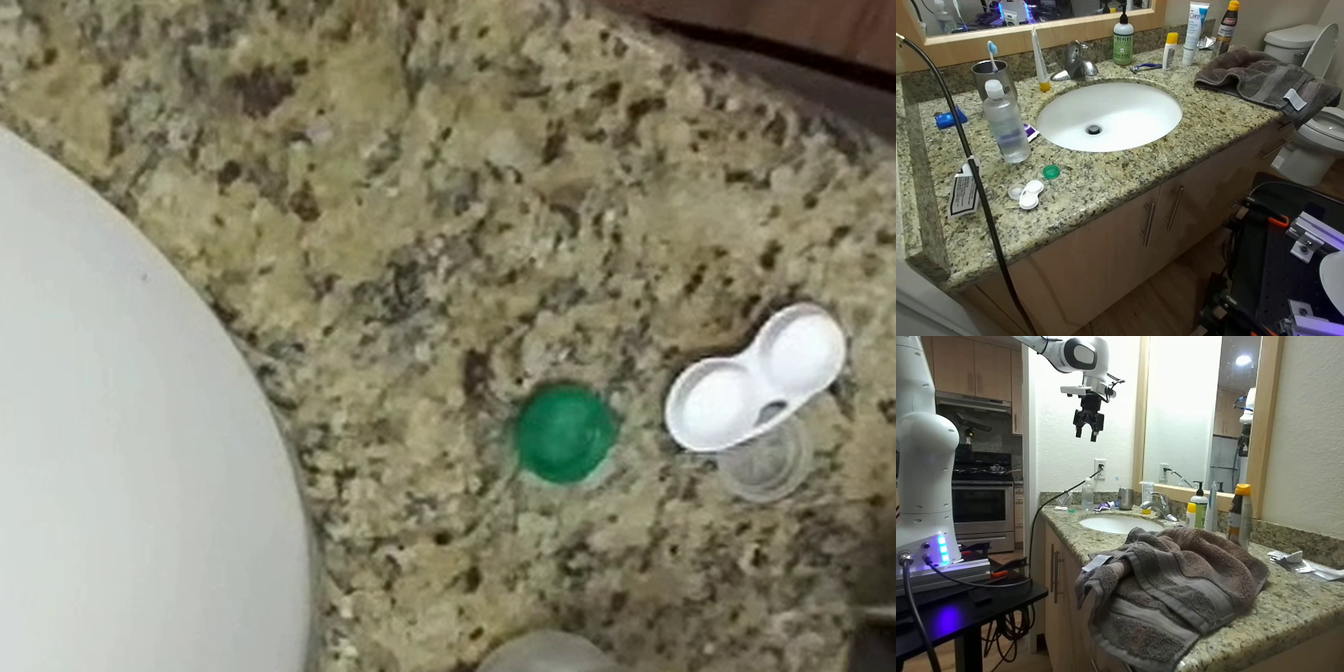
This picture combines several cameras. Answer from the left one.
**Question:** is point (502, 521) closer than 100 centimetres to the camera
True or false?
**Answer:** True

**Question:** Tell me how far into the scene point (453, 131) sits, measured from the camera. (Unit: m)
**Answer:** 0.494 metres, roughly.

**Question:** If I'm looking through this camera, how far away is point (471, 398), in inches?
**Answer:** It's about 20.5 inches away.

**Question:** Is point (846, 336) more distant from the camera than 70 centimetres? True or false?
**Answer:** False

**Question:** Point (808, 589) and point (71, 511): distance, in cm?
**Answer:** Approximately 25.8 centimetres.

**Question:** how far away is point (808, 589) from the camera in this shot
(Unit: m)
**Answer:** It's roughly 0.591 metres from the lens.

